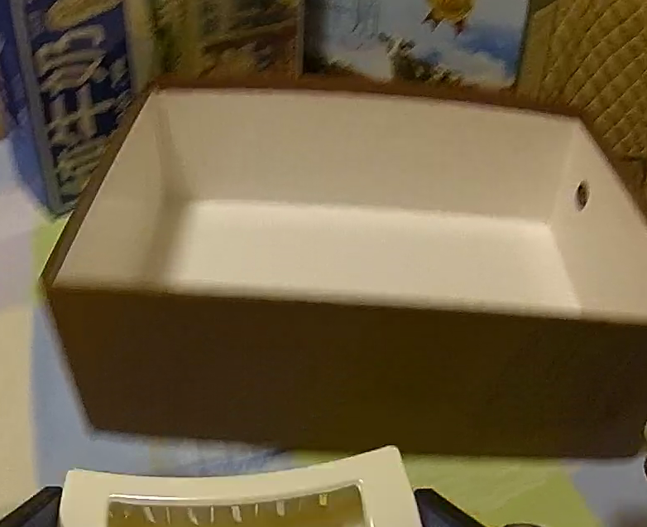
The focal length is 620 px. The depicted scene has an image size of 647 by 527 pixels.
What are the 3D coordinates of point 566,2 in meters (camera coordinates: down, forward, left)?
(-0.348, 0.722, -0.326)

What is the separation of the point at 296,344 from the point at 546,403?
13.8cm

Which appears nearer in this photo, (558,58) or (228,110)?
(228,110)

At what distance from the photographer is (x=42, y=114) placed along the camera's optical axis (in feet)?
1.44

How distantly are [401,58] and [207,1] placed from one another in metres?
0.19

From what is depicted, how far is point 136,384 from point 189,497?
186 mm

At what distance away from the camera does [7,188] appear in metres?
0.53

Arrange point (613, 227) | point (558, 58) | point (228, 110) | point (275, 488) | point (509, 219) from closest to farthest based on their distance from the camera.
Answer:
point (275, 488), point (613, 227), point (228, 110), point (509, 219), point (558, 58)

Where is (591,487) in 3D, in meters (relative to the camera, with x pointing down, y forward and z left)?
(0.127, 0.329, -0.166)

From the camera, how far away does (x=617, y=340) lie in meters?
0.27

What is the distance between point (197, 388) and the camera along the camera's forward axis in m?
0.30

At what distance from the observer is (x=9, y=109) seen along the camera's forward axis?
45.9 centimetres

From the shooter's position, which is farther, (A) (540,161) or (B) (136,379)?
(A) (540,161)

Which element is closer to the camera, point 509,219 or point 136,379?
point 136,379

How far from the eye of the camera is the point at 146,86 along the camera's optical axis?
1.458 ft

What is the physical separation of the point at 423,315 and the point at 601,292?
22.3cm

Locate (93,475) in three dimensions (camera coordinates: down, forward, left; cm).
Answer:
(4.9, 13.0, 5.3)

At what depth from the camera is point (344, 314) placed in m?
0.27

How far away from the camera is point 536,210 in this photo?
1.710ft

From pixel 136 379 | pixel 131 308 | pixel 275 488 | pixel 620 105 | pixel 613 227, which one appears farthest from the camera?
pixel 620 105

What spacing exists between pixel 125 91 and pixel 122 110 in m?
0.02

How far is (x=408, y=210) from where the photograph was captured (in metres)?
0.53

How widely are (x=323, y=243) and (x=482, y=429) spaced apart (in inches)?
8.48
